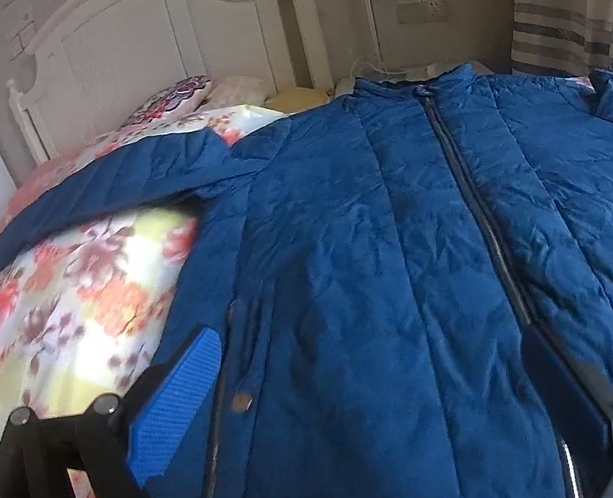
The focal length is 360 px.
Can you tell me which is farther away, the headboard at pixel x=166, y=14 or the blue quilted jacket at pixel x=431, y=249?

The headboard.

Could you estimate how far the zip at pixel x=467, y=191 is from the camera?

Approx. 28.8 cm.

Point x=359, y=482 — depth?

Approx. 15.0 cm.

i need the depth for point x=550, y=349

Approx. 7.9 cm.

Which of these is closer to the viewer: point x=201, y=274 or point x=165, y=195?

Point x=201, y=274.

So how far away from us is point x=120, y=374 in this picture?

Approx. 27.7 cm.

